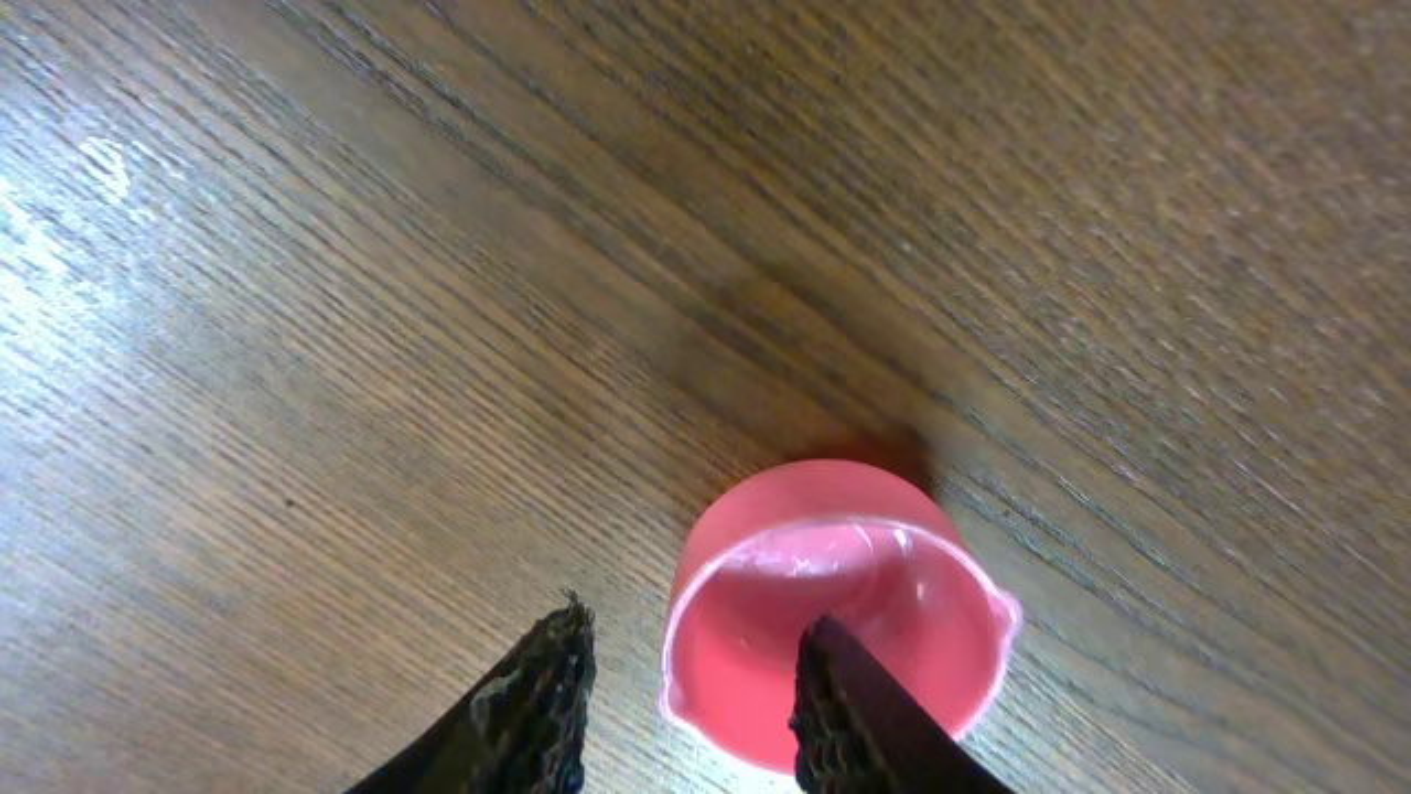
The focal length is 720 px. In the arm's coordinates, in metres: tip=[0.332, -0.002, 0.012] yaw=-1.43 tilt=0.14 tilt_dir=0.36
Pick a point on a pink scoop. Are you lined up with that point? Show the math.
Pink scoop: at (830, 561)
Spot straight below the gripper: (705, 569)
Error right in the picture ≈ 0.020 m
Error up in the picture ≈ 0.001 m
Picture right, in the arm's axes = (cos(yaw), sin(yaw)) = (cos(-1.43), sin(-1.43)) = (0.140, -0.990)
Picture up, in the arm's axes = (-sin(yaw), cos(yaw)) = (0.990, 0.140)
Move = error right · picture right + error up · picture up = 0.020 · (0.140, -0.990) + 0.001 · (0.990, 0.140) = (0.004, -0.020) m
Goal = tip + move = (0.332, -0.002) + (0.004, -0.020) = (0.336, -0.022) m
Distance to move = √(0.004² + (-0.020)²) = 0.02040 m
Lined up (within 0.02 m)? 0.02040 ≥ 0.02, so no
